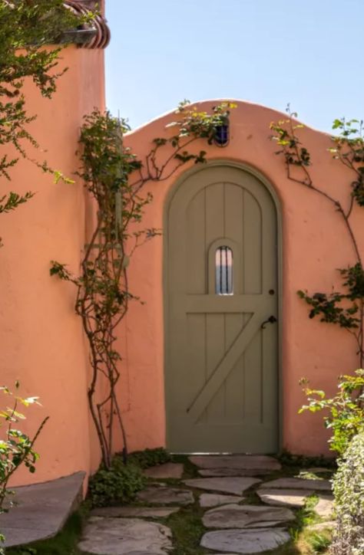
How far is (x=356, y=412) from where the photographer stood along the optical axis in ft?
17.8

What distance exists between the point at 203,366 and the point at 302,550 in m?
2.86

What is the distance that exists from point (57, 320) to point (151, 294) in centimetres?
177

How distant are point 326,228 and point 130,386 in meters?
2.13

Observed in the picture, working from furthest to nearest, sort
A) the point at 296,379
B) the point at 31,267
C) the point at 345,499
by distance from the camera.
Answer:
the point at 296,379, the point at 31,267, the point at 345,499

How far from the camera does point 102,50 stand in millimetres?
7906

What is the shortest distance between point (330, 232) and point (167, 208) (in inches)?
55.2

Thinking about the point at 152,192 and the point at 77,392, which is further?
the point at 152,192

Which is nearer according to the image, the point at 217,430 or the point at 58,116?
the point at 58,116

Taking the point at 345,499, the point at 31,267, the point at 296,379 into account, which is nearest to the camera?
the point at 345,499

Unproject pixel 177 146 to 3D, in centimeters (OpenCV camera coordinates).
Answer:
(-4, -111, 773)

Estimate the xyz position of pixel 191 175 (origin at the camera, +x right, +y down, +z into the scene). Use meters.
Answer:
(0.08, -0.88, 7.86)

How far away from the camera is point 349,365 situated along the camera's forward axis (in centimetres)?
770

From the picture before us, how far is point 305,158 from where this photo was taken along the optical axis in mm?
7711

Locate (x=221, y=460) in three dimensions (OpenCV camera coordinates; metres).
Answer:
(0.33, 1.54, 7.64)

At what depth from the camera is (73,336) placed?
6180 millimetres

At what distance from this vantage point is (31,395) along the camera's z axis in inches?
226

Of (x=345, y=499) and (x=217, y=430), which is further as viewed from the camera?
(x=217, y=430)

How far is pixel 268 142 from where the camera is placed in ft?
25.5

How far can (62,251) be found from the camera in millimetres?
6023

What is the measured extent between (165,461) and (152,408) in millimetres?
452

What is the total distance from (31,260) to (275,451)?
3.14m

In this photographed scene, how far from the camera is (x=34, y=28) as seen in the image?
3.60 metres
